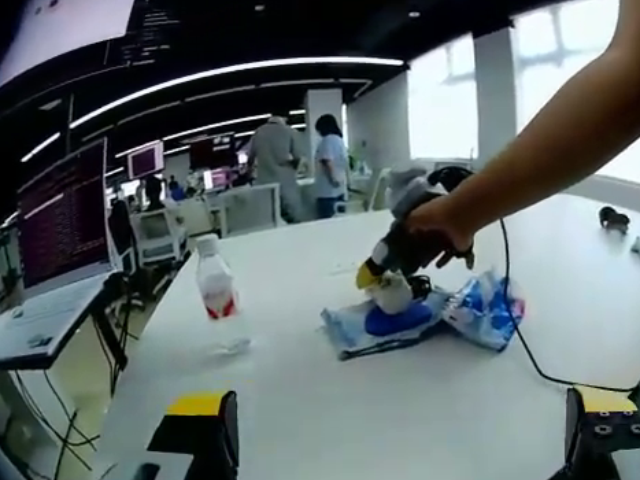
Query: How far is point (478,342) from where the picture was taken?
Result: ~32 centimeters
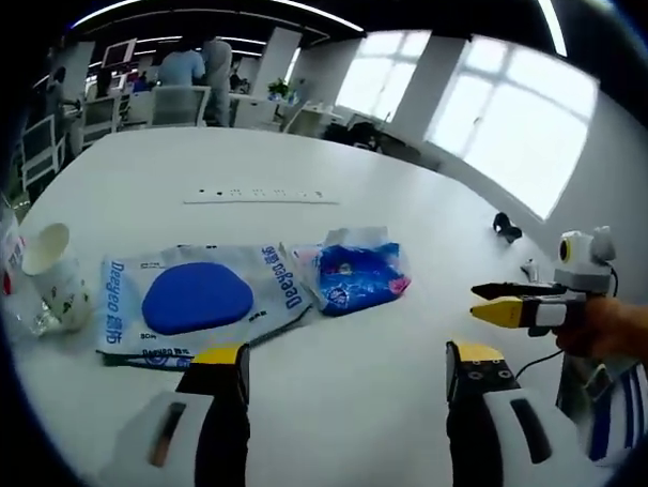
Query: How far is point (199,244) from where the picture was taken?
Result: ~25 centimeters
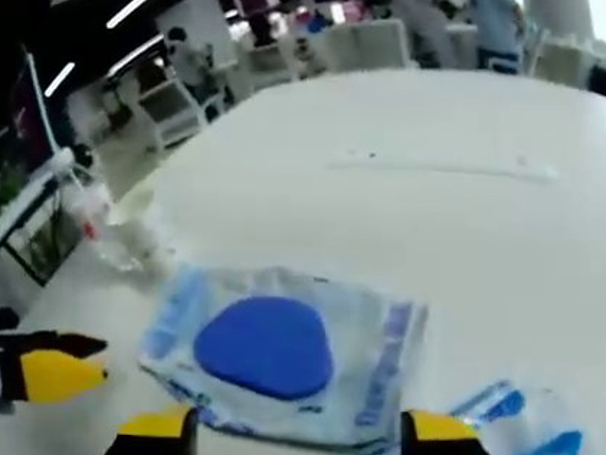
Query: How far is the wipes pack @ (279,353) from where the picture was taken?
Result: ~19 centimeters
